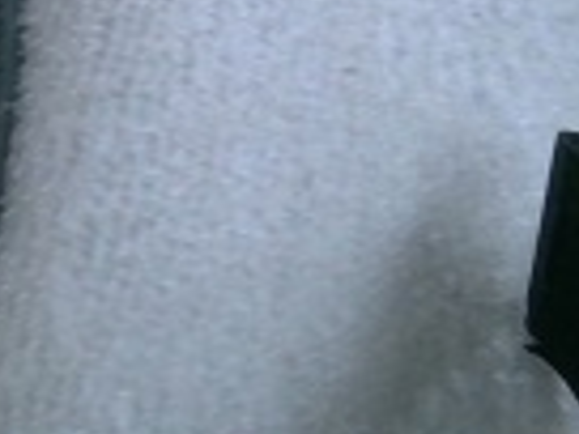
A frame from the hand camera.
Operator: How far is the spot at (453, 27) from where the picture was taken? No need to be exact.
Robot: roughly 13 cm
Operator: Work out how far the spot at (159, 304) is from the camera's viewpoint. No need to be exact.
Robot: roughly 11 cm
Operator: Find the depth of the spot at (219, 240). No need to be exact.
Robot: roughly 12 cm
